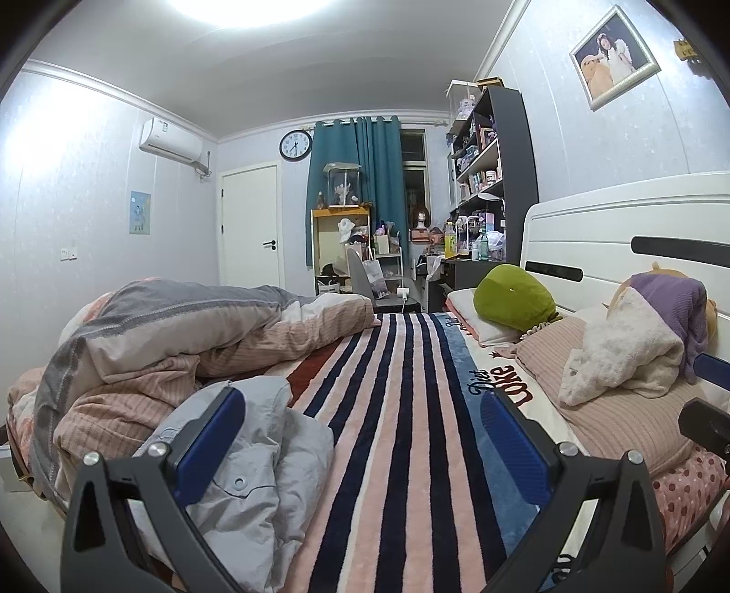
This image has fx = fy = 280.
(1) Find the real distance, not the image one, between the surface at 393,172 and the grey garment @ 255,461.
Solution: About 3.17 metres.
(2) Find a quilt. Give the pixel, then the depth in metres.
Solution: 182,333, 0.50 metres
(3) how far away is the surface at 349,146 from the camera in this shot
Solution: About 2.88 metres.
